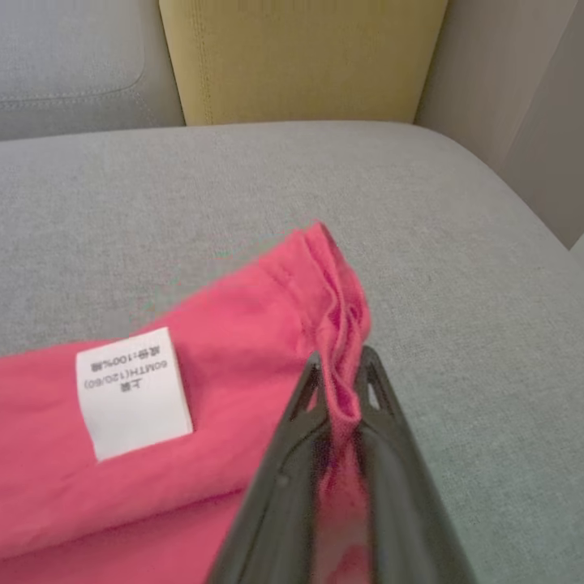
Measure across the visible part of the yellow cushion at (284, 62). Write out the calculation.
Actual size ≈ 29.2 cm
Edge pixels: (173, 62), (429, 62)
Size in pixels = 429 - 173 = 256 px
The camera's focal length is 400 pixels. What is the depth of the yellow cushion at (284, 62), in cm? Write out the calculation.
Depth = focal length × actual size / size in pixels = 400 × 29.2 / 256 = 45.6 cm
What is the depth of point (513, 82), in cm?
39.0
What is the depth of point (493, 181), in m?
0.359
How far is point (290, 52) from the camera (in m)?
0.411
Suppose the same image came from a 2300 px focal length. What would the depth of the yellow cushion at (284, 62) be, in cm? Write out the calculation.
Depth = focal length × actual size / size in pixels = 2300 × 29.2 / 256 = 262.3 cm
